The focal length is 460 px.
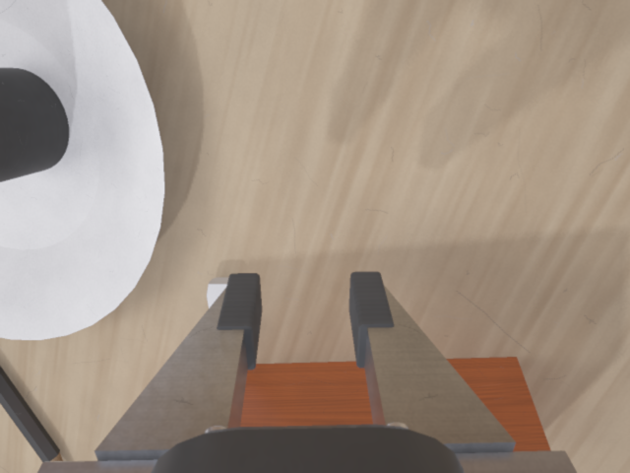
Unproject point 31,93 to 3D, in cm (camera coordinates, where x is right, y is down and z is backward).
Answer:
(-11.5, -5.8, -18.7)

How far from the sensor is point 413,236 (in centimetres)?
19.5

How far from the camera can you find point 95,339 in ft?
0.813

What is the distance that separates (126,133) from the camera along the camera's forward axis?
7.47 inches

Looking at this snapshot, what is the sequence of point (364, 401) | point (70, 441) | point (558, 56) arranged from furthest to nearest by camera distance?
point (70, 441), point (364, 401), point (558, 56)

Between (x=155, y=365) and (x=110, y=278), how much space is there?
6.1cm

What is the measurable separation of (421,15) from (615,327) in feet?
0.483

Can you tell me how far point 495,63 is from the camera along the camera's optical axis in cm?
16.7

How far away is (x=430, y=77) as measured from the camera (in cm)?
17.3

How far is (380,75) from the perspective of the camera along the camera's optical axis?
176 millimetres

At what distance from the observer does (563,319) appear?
194mm

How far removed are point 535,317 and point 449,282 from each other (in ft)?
0.127

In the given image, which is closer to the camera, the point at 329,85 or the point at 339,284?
the point at 329,85

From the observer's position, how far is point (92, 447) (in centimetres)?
27.7

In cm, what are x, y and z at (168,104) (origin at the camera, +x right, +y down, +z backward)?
(-6.2, -5.6, -19.7)

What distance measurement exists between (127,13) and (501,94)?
150 mm

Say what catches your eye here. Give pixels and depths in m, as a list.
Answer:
- pencil (27, 421): 0.269 m

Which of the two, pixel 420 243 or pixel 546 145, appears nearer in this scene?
pixel 546 145
